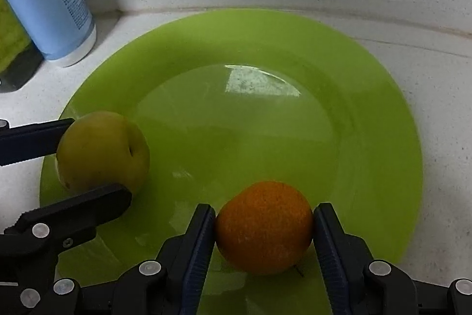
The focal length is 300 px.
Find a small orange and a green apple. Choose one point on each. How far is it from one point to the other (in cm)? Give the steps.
Small orange: pixel (266, 225), depth: about 10.5 cm
Green apple: pixel (104, 148), depth: about 12.1 cm
Offset in the image plane: about 7.7 cm
Depth offset = 12.1 - 10.5 = 1.6 cm
Straight-line distance = sqrt(offset in the image plane^2 + depth offset^2) = sqrt(7.7^2 + 1.6^2) = 7.9 cm
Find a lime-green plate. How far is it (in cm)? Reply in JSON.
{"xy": [236, 97], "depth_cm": 18.4}
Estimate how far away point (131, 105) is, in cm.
18.6
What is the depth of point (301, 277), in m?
0.12
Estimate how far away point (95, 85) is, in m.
0.18
